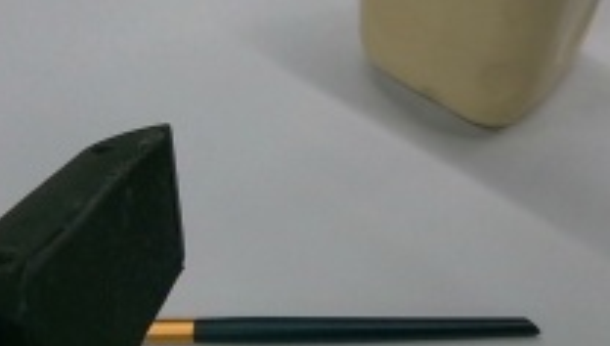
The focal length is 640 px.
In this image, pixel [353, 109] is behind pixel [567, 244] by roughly 0.042 m.
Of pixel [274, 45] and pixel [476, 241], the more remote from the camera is pixel [274, 45].
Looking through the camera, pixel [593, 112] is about 0.254 m away.
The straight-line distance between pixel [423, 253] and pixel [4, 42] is 0.204 m.
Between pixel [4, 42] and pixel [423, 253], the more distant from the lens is pixel [4, 42].
